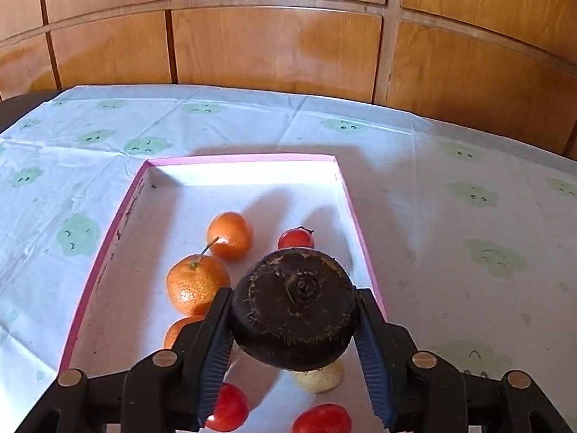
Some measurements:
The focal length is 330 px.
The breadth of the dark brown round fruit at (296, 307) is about 1.6 in.
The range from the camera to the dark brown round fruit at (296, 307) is 3.9 in.
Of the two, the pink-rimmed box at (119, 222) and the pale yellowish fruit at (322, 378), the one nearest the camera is the pale yellowish fruit.
